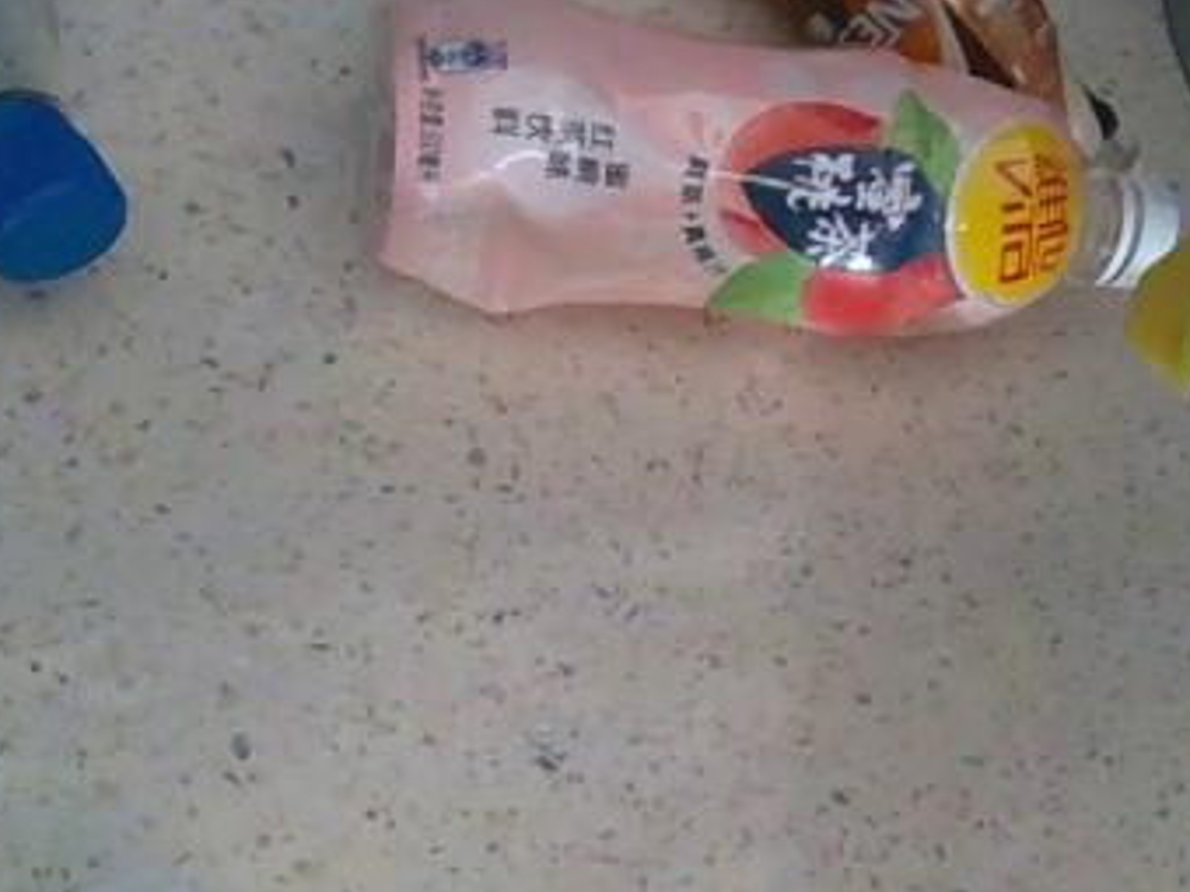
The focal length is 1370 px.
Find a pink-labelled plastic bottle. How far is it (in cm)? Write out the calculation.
Position in the image: (589, 155)
Edges: (771, 319), (787, 50)
Size in the image = sqrt((787 - 771)**2 + (319 - 50)**2) = 269 px
Real size ~ 6.1 cm
Depth = focal length * real size / size in the image = 1370 * 6.1 / 269 = 31.1 cm
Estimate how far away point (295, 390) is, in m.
0.30
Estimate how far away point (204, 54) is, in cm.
31.8
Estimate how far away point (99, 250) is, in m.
0.27
